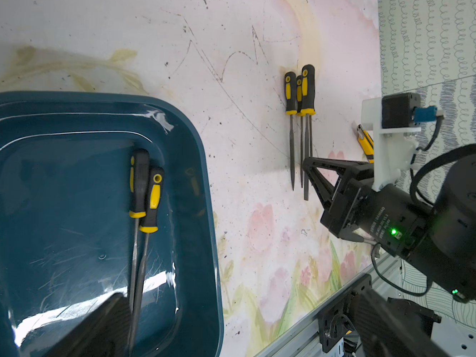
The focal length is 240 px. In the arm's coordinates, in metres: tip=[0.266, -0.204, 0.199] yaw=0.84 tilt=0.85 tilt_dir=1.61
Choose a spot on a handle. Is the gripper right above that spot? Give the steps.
Handle: at (149, 226)
Spot straight below the gripper: (127, 237)
Offset right in the picture ≈ 0.017 m
Offset up in the picture ≈ 0.009 m
Picture right, in the arm's axes = (cos(yaw), sin(yaw)) = (cos(0.84), sin(0.84)) = (0.667, 0.745)
Picture up, in the arm's axes = (-sin(yaw), cos(yaw)) = (-0.745, 0.667)
Move = offset right * picture right + offset up * picture up = 0.017 * (0.667, 0.745) + 0.009 * (-0.745, 0.667) = (0.005, 0.019) m
Goal = tip + move = (0.266, -0.204) + (0.005, 0.019) = (0.271, -0.185) m
Length of the move = sqrt(0.005^2 + 0.019^2) = 0.01965 m
Lined up (within 0.02 m)? 0.01965 < 0.02, so yes
